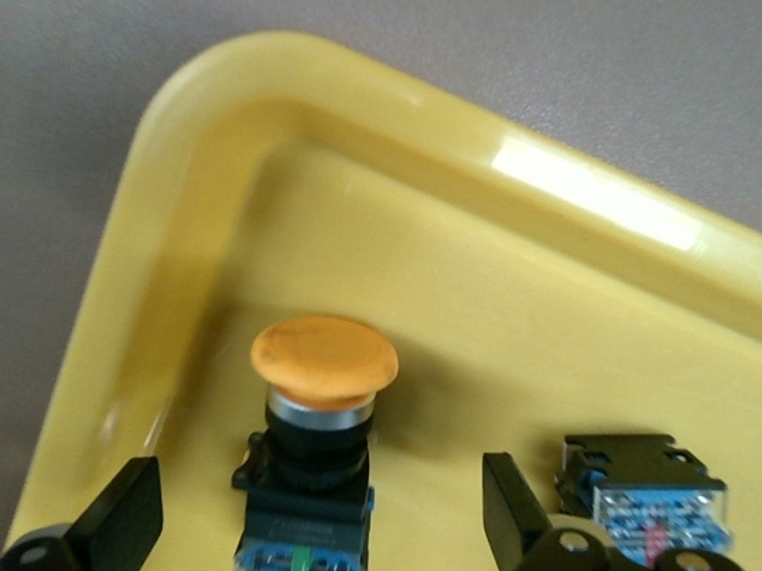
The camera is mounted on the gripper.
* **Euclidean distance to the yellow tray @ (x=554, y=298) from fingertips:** 8.5 cm
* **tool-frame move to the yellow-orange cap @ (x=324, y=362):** right: 0.2 cm; up: 3.8 cm; back: 2.0 cm
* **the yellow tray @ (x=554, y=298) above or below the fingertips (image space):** above
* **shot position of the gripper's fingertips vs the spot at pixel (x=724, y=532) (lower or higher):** higher
